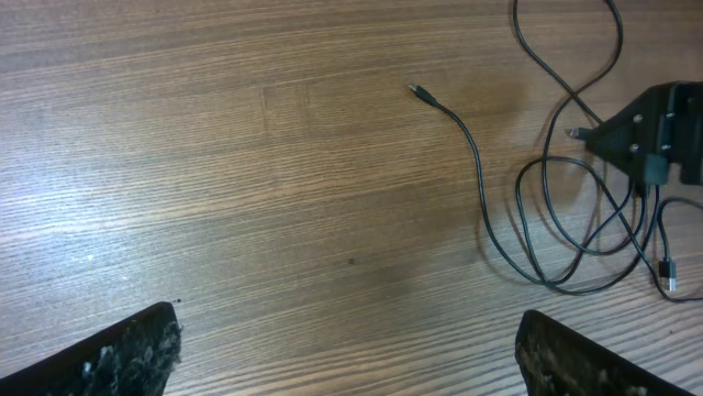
distance left right from fingers to the small plug at (667, 265)? 31.8 cm to the right
